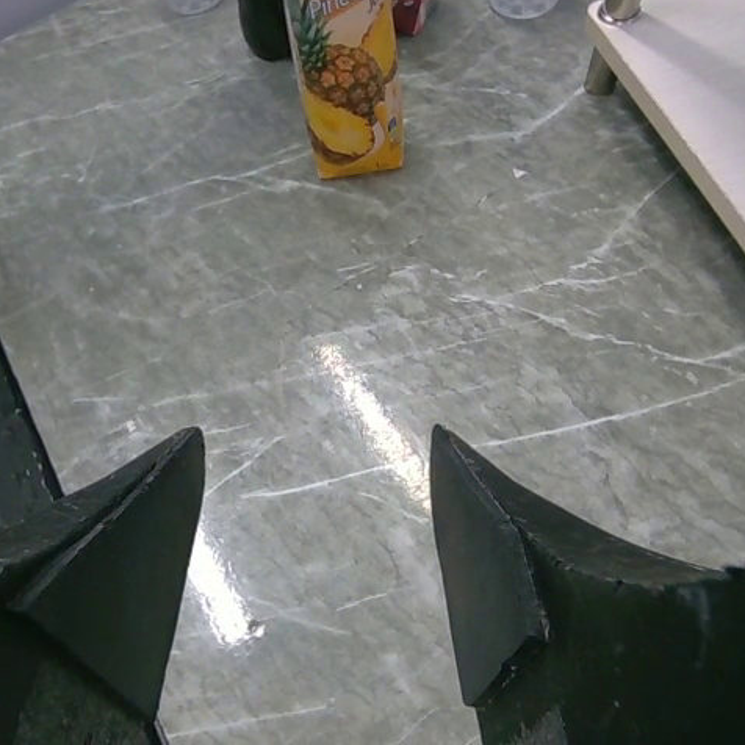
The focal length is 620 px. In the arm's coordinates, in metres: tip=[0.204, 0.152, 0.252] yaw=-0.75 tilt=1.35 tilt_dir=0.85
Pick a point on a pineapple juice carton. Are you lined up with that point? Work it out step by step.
Pineapple juice carton: pixel (343, 36)
Where the gripper would land if lowered straight down: (390, 585)
Error right in the image ~ -0.008 m
Error up in the image ~ 0.315 m
Image right, in the arm's axes = (cos(yaw), sin(yaw)) = (cos(-0.75), sin(-0.75)) = (0.732, -0.682)
Image up, in the arm's axes = (-sin(yaw), cos(yaw)) = (0.682, 0.732)
Move = error right * image right + error up * image up = -0.008 * (0.732, -0.682) + 0.315 * (0.682, 0.732) = (0.209, 0.236) m
Goal = tip + move = (0.204, 0.152) + (0.209, 0.236) = (0.413, 0.388) m
Distance to move = sqrt(0.209**2 + 0.236**2) = 0.315 m
Lined up (within 0.02 m)? 0.315 >= 0.02, so no
